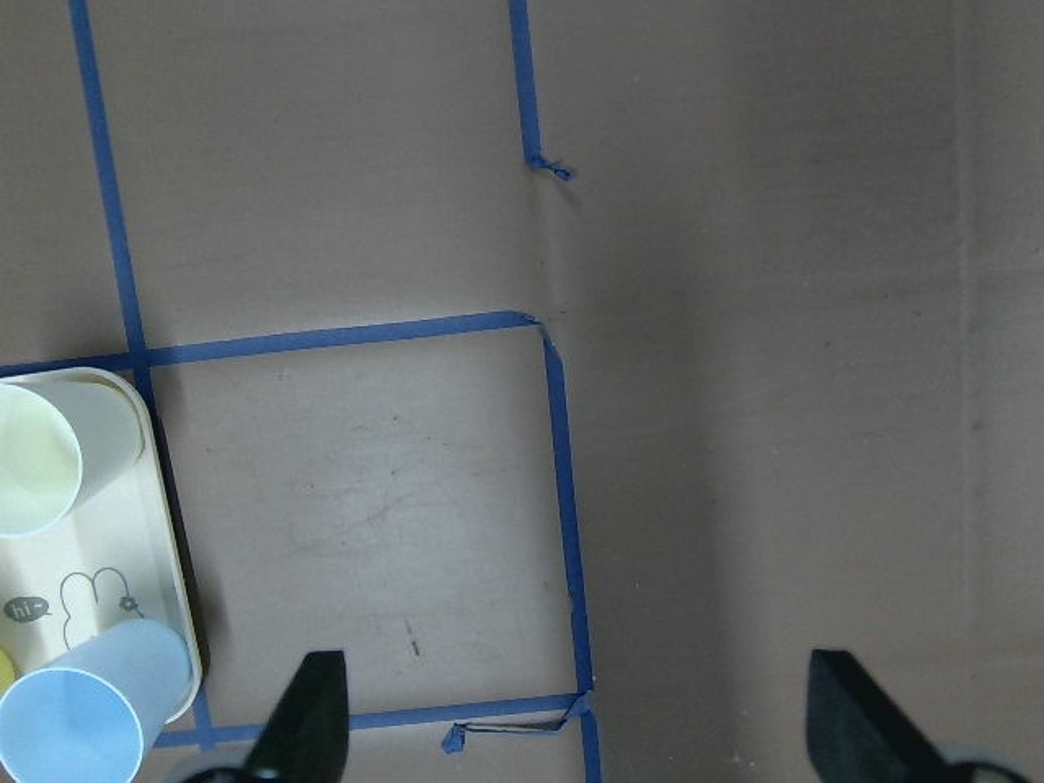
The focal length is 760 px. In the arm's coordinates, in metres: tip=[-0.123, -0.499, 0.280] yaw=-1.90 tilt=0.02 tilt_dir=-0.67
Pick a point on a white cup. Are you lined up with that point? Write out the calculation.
White cup: pixel (74, 428)
Where the gripper would land: (547, 445)
Gap right in the picture ≈ -0.233 m
Gap up in the picture ≈ 0.027 m
Picture right, in the arm's axes = (cos(yaw), sin(yaw)) = (cos(-1.90), sin(-1.90)) = (-0.323, -0.946)
Picture up, in the arm's axes = (-sin(yaw), cos(yaw)) = (0.946, -0.323)
Move = gap right × picture right + gap up × picture up = -0.233 × (-0.323, -0.946) + 0.027 × (0.946, -0.323) = (0.101, 0.212) m
Target = tip + move = (-0.123, -0.499) + (0.101, 0.212) = (-0.022, -0.287) m
Distance to move = √(0.101² + 0.212²) = 0.235 m
Lined up (within 0.02 m)? 0.235 ≥ 0.02, so no
